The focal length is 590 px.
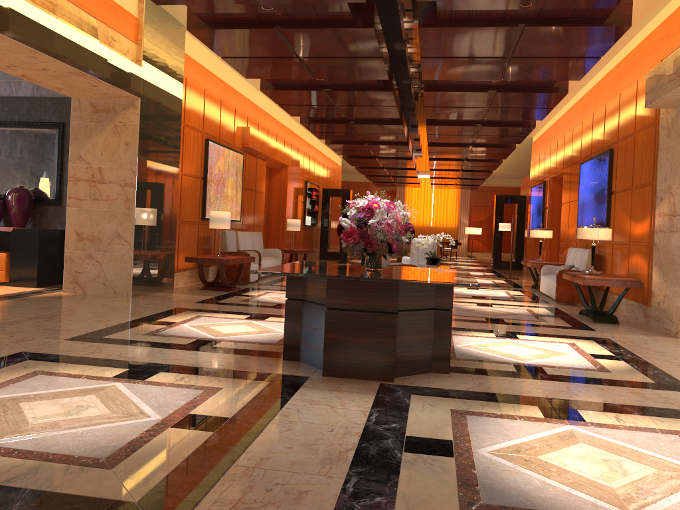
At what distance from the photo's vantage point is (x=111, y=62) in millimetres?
7316

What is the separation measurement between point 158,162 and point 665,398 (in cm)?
708

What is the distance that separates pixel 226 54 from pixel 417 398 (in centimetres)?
551

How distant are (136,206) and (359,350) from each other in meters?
5.02

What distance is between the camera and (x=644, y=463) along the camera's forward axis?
2860 mm

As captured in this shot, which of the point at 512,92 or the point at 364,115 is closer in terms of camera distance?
the point at 512,92

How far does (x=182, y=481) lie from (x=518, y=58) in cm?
644

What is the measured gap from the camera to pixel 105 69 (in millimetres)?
7192

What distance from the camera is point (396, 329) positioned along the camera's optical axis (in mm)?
4170

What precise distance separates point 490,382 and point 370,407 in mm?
1177

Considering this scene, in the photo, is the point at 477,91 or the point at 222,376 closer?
the point at 222,376

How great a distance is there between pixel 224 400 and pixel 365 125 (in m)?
9.50

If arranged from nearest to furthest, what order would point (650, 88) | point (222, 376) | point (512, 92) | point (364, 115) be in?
point (222, 376) → point (650, 88) → point (512, 92) → point (364, 115)

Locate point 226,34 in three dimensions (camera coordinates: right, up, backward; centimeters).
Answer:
(-132, 230, -688)

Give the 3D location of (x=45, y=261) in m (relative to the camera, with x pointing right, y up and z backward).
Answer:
(-4.39, -0.45, -8.77)

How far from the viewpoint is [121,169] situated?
8114 mm

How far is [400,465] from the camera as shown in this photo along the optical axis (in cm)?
269

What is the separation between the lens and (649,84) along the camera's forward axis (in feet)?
23.4

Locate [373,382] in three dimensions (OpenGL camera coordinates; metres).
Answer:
(0.24, -1.06, -4.16)

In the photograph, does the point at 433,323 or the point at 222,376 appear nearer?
the point at 222,376

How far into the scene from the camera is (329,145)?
15.6m

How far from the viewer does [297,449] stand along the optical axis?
2821mm

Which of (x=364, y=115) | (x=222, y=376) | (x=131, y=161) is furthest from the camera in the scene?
(x=364, y=115)
